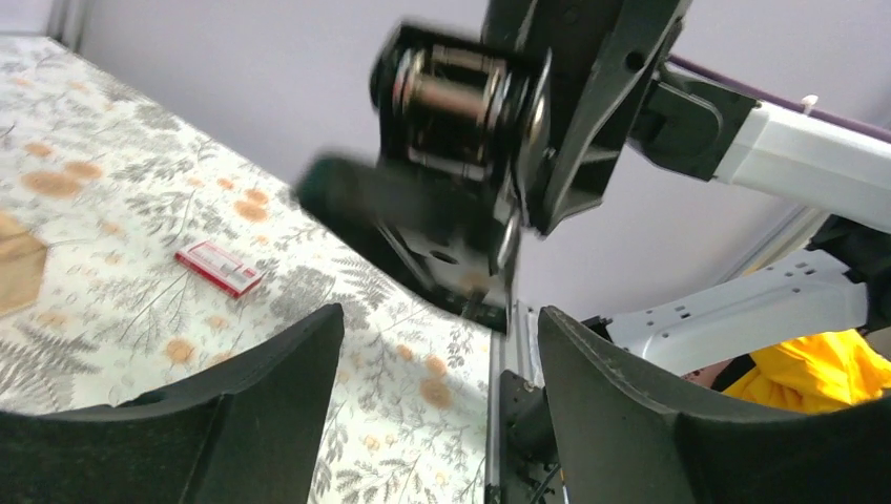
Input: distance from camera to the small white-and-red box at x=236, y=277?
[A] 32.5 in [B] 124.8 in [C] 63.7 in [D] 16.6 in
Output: D
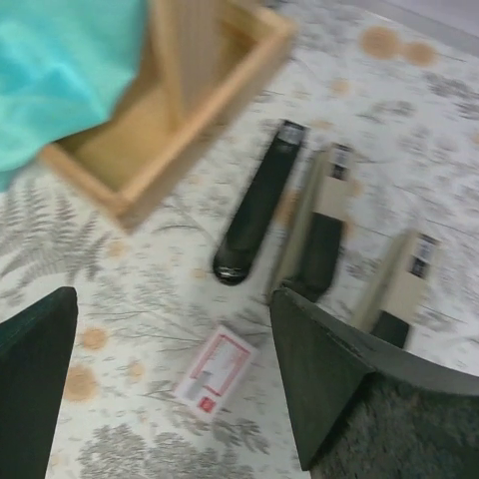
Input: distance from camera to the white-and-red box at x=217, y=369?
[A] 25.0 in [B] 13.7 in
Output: B
